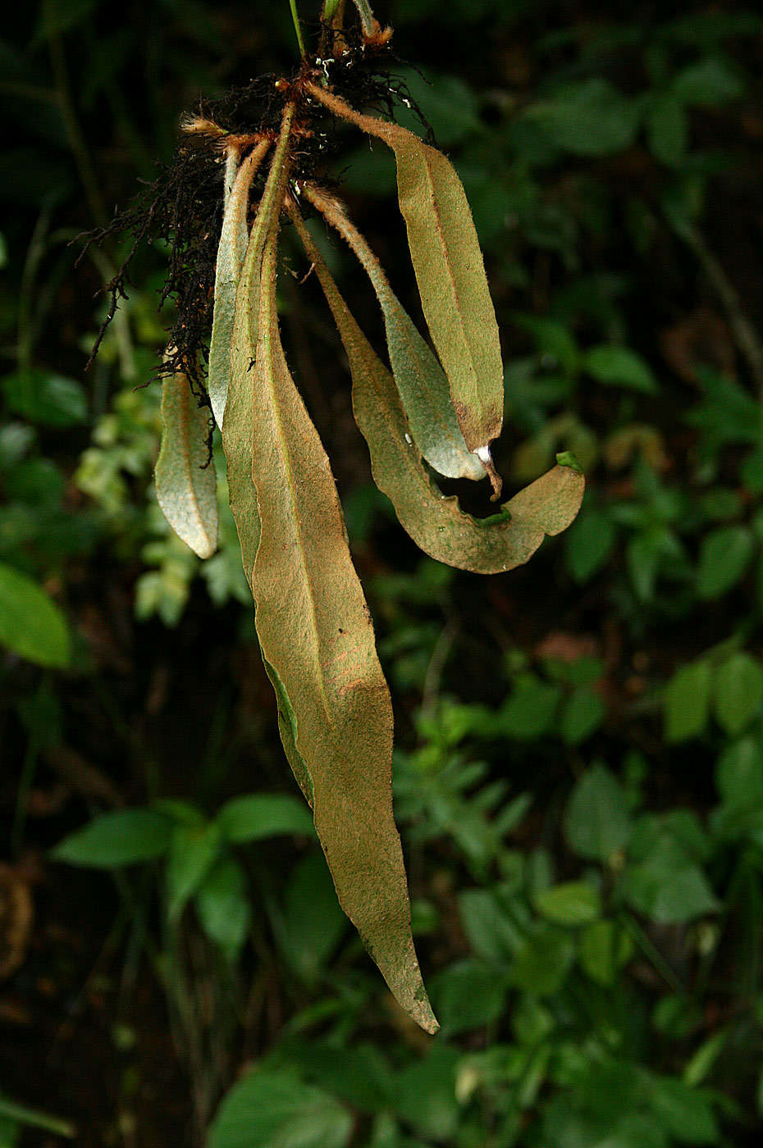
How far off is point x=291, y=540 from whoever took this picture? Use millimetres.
321

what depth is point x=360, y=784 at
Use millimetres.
310

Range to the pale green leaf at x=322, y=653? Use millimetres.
316

